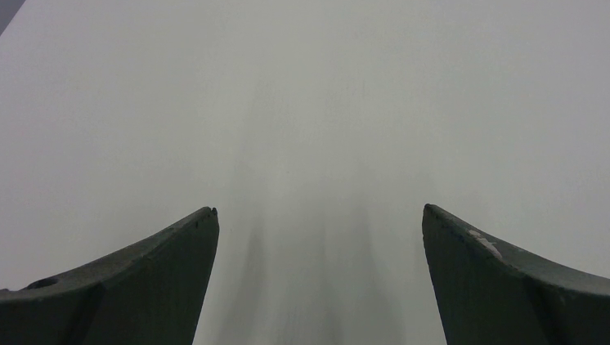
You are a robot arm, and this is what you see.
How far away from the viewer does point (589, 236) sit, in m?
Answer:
0.194 m
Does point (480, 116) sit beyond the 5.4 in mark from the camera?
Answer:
Yep
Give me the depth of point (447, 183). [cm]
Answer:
21.6 cm
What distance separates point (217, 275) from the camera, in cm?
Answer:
19.9 cm
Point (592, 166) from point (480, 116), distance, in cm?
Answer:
7.5 cm
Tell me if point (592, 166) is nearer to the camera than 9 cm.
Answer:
Nope
